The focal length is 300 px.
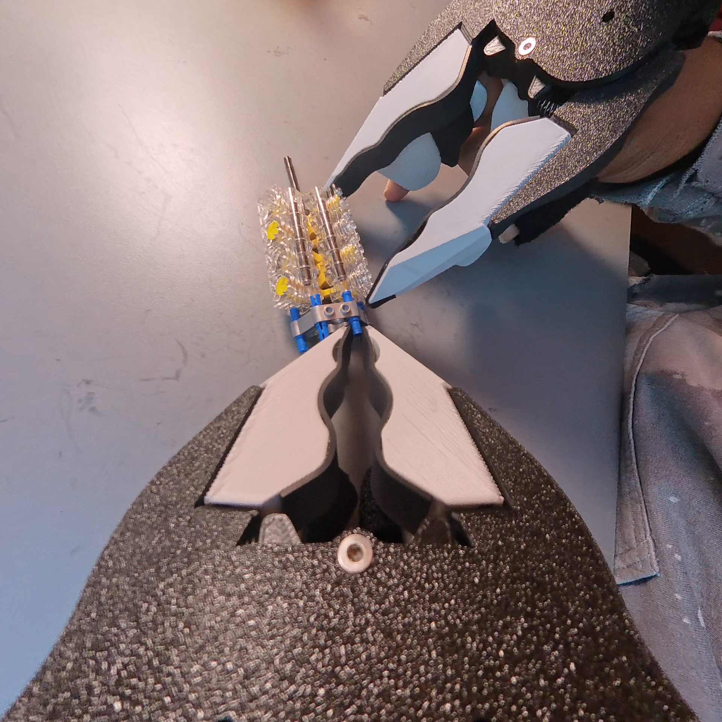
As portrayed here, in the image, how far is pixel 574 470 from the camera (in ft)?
0.591

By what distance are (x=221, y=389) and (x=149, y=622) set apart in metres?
0.112

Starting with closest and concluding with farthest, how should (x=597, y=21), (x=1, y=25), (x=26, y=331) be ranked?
(x=597, y=21), (x=26, y=331), (x=1, y=25)

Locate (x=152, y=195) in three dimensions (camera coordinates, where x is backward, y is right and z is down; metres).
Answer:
(-0.167, -0.115, -0.091)

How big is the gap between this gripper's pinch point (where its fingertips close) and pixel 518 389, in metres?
0.109

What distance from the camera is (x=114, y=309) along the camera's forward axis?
0.146m

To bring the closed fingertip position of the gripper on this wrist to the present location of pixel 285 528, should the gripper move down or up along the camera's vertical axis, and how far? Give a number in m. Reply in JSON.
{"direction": "down", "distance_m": 0.047}

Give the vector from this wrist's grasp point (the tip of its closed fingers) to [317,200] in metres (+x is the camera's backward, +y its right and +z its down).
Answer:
(-0.014, -0.024, -0.074)

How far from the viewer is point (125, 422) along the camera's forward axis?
133 millimetres

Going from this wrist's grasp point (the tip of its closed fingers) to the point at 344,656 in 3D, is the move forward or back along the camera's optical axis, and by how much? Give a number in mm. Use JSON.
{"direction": "back", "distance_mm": 112}

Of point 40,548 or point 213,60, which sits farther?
point 213,60

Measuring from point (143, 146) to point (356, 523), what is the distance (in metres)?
0.237

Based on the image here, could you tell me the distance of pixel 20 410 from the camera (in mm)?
125

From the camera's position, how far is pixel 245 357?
0.506ft

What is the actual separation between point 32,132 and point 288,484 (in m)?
0.237

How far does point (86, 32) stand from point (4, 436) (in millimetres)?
243

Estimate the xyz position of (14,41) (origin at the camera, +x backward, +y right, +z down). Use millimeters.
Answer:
(-173, -198, -183)

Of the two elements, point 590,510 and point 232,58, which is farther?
point 232,58

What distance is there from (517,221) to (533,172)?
19 mm

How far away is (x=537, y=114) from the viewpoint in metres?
0.125

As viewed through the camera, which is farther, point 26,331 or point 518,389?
point 518,389

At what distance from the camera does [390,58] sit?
0.252m

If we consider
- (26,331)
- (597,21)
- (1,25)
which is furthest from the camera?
(1,25)

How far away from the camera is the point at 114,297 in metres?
0.147

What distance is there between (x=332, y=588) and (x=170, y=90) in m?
0.276

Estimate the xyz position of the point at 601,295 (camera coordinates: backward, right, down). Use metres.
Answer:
(-0.230, 0.182, -0.050)

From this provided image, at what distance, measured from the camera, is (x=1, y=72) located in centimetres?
16.6
